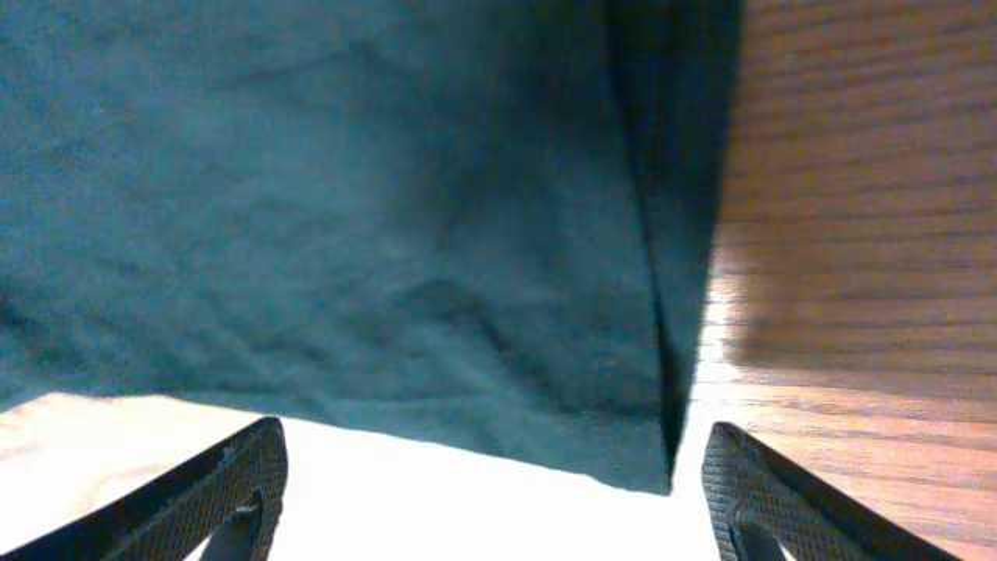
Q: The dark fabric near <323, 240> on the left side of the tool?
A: Yes
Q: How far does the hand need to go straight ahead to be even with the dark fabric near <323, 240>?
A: 5.8 centimeters
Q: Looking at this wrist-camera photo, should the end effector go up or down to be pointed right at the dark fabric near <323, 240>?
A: Up
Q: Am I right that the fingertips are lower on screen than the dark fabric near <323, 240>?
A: Yes
